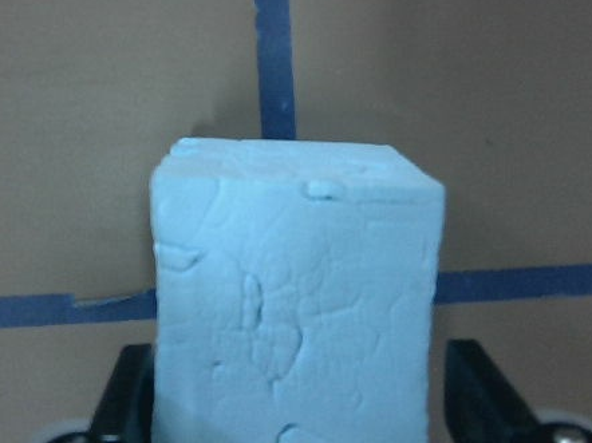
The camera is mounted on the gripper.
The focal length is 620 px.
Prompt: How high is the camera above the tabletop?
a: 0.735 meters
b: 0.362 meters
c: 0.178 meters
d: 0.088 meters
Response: c

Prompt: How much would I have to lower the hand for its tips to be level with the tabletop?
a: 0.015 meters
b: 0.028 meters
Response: b

